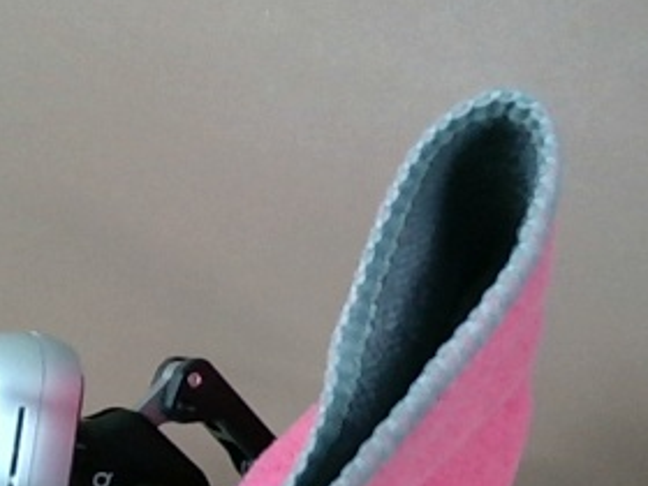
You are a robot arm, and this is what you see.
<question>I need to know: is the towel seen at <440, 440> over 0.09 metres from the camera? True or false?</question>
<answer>True</answer>
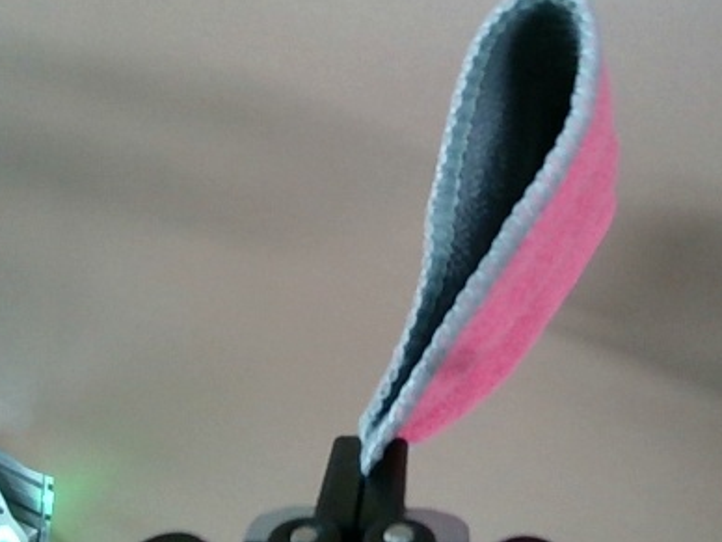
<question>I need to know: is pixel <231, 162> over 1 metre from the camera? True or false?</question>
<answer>False</answer>
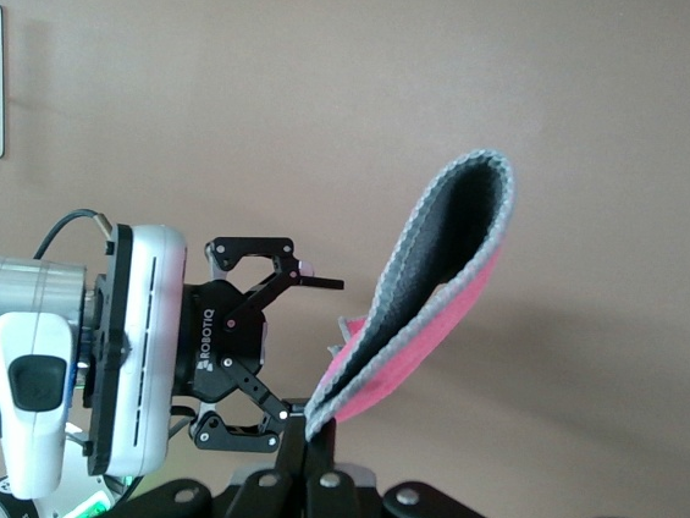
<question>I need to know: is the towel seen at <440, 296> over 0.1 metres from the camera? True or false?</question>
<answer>True</answer>
